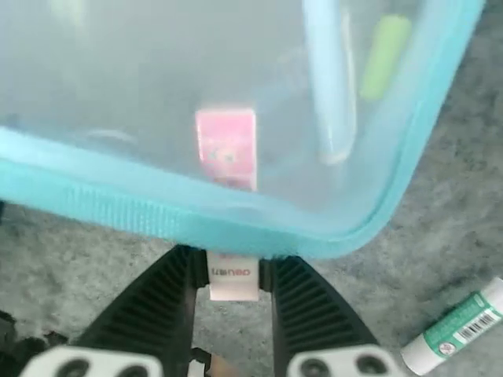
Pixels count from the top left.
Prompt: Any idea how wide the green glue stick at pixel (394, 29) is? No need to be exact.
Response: Best guess: 13 mm.

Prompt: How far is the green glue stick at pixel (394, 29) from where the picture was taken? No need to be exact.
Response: 159 mm, roughly.

